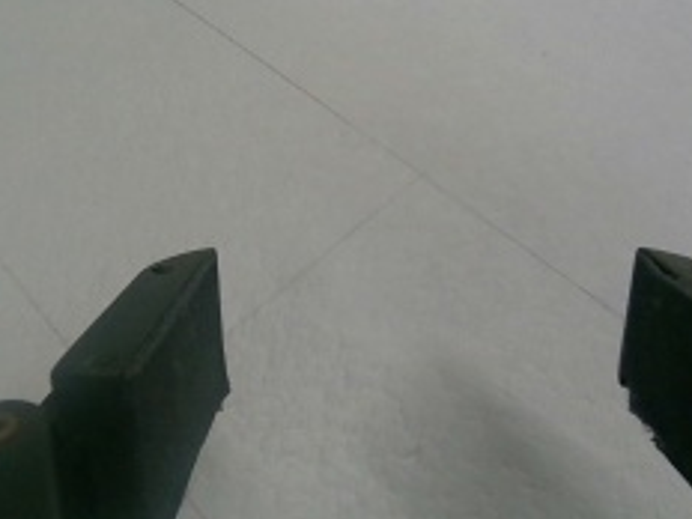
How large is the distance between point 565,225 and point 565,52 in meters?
0.07

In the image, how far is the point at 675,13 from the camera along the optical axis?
203mm

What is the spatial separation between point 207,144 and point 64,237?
45mm

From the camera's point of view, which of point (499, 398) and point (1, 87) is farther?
point (1, 87)

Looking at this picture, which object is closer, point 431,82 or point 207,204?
point 207,204

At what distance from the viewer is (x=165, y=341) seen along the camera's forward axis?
0.251 feet

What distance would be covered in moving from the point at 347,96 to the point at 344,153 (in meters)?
0.02

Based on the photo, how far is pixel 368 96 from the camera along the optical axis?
189 mm

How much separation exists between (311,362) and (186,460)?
63mm

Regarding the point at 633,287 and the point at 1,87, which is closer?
the point at 633,287

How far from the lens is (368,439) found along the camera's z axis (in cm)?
13.5

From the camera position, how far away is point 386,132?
7.16 inches

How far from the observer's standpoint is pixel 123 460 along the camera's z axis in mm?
69

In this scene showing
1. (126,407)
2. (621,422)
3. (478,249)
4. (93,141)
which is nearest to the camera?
(126,407)

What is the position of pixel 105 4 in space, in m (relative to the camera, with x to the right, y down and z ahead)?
(-0.081, -0.087, 0.221)

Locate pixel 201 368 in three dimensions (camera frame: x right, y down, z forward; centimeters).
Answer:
(-2.0, 1.5, 9.0)

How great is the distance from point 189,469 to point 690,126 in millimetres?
162

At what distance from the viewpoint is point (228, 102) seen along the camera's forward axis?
19.2 centimetres

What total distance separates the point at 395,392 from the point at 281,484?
30 mm

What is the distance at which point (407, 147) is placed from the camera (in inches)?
7.01

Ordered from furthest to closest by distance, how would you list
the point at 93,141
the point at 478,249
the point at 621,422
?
the point at 93,141 → the point at 478,249 → the point at 621,422

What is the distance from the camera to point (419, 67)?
196 millimetres

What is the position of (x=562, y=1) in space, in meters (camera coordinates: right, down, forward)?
(0.071, -0.085, 0.209)
